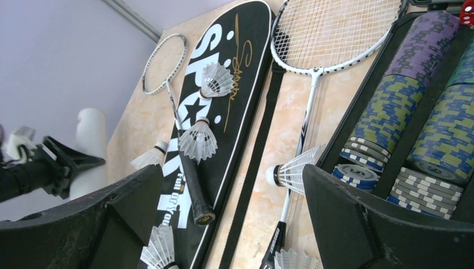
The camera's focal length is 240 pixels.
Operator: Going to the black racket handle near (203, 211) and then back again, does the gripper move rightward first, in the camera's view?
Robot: no
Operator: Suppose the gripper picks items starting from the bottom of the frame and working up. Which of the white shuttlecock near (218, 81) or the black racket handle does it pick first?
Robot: the black racket handle
